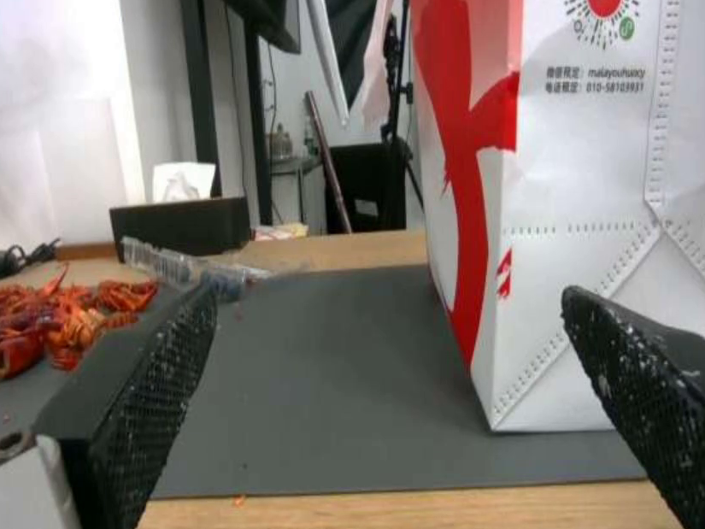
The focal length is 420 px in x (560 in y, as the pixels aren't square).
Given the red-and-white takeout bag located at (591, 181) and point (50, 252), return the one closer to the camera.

the red-and-white takeout bag located at (591, 181)

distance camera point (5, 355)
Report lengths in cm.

37.7 centimetres

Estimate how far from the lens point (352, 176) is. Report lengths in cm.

281.4 centimetres

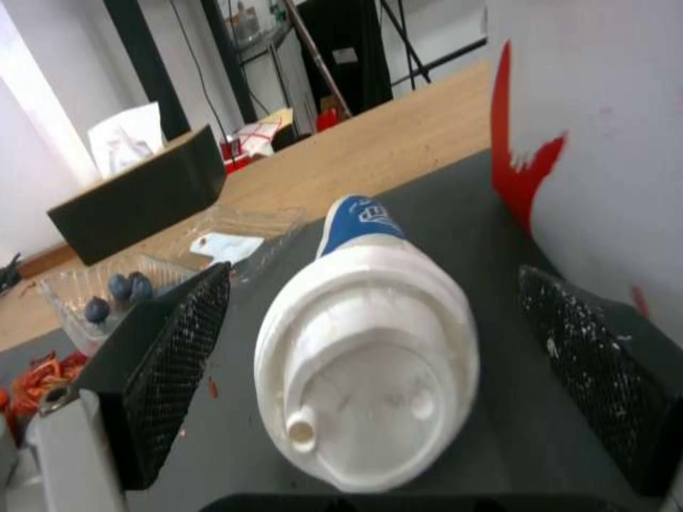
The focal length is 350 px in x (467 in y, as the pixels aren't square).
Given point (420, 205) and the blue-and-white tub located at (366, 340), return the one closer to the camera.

the blue-and-white tub located at (366, 340)

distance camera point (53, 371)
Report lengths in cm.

30.3 centimetres

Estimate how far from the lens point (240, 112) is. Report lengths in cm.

120.7 centimetres

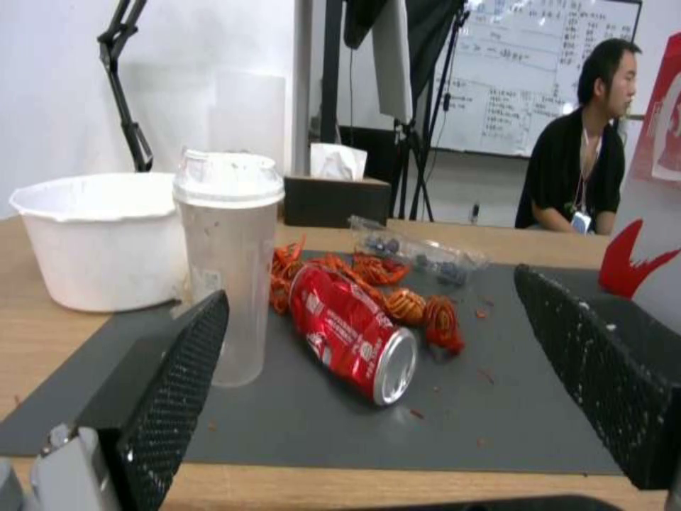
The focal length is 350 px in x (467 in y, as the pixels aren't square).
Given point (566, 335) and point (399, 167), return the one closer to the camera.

point (566, 335)

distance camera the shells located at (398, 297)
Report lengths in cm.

41.4 centimetres

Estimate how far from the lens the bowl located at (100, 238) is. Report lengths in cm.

35.2 centimetres

